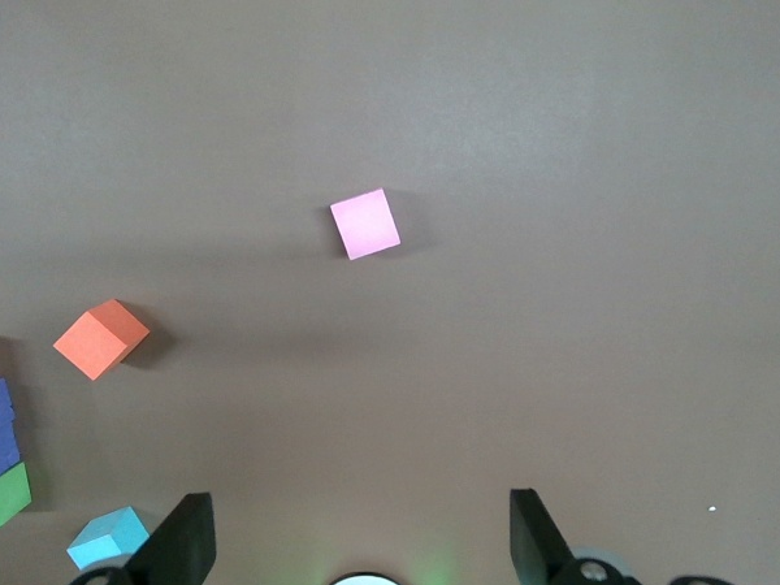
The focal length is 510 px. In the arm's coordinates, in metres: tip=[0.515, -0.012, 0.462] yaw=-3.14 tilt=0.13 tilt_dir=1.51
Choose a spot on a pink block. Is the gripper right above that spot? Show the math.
Pink block: pixel (363, 217)
Where the gripper would land: (387, 268)
Error right in the image: about -0.024 m
Error up in the image: about 0.065 m
Image right, in the arm's axes = (cos(yaw), sin(yaw)) = (cos(-3.14), sin(-3.14)) = (-1.000, -0.002)
Image up, in the arm's axes = (-sin(yaw), cos(yaw)) = (0.002, -1.000)
Move = error right * image right + error up * image up = -0.024 * (-1.000, -0.002) + 0.065 * (0.002, -1.000) = (0.024, -0.065) m
Goal = tip + move = (0.515, -0.012) + (0.024, -0.065) = (0.539, -0.077) m
Length of the move = sqrt(0.024^2 + (-0.065)^2) = 0.069 m
Lined up (within 0.02 m)? 0.069 >= 0.02, so no
